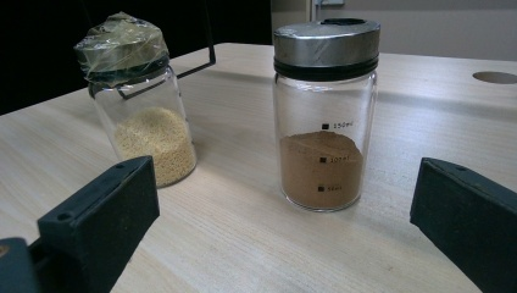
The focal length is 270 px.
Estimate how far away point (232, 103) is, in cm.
33.9
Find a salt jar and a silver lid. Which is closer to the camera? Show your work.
Salt jar: at (122, 51), depth ≈ 15.6 cm
Silver lid: at (334, 42), depth ≈ 11.8 cm
Comparison: 11.8 < 15.6
Closer: silver lid
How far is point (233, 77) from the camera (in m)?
0.422
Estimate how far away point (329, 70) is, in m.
0.124
